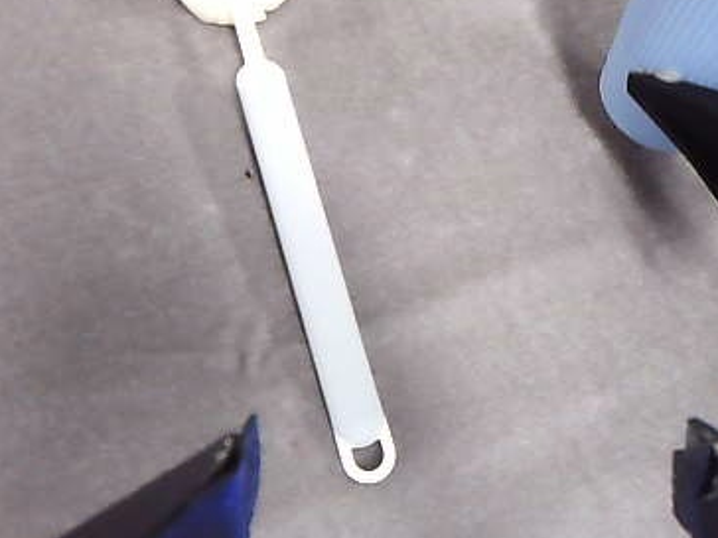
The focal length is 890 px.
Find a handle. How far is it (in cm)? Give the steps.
Pixel: (326, 310)
Endpoints: (255, 53), (375, 482)
Size in pixels = √((375 - 255)² + (482 - 53)²) = 445 px
Physical size ≈ 17.4 cm
Depth = focal length × physical size / size in pixels = 890 × 17.4 / 445 = 34.8 cm
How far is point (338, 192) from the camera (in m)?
0.362
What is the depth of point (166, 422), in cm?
30.6
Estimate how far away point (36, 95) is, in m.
0.345
